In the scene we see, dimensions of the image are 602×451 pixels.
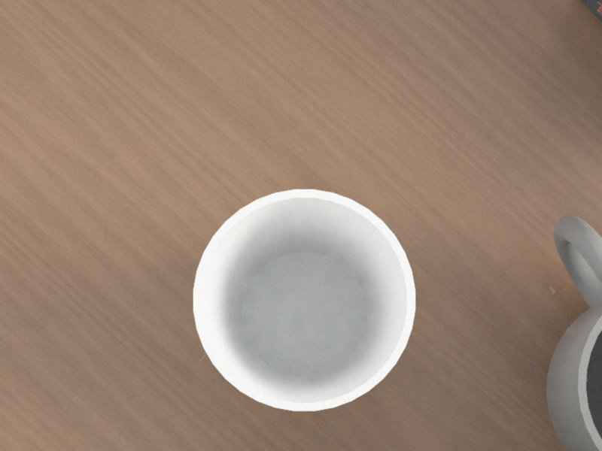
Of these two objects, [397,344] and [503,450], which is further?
[503,450]

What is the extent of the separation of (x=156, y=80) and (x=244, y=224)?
0.12 m

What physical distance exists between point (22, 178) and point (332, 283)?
0.14 m

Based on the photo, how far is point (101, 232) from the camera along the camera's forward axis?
976mm

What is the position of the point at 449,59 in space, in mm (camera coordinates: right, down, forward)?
(62, -70, 982)

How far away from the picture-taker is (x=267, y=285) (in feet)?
3.18

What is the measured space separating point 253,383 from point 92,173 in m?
0.15

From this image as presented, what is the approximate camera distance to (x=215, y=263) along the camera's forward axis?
881mm

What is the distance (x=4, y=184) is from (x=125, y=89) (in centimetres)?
6.4

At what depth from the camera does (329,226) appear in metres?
0.91

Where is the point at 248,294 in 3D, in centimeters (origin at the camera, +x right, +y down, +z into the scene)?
(-2.2, 2.8, 96.9)

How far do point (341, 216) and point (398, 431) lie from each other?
12.3 centimetres

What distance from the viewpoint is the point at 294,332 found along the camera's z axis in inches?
38.10

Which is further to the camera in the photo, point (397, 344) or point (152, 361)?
point (152, 361)

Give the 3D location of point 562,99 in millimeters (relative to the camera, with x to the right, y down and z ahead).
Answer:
(109, -53, 981)

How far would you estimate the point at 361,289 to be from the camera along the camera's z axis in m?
0.97

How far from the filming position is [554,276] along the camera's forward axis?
974mm

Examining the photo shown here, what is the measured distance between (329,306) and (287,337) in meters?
0.02

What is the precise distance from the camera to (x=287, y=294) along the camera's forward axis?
96.9 centimetres

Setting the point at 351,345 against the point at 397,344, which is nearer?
the point at 397,344

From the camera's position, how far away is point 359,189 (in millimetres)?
977
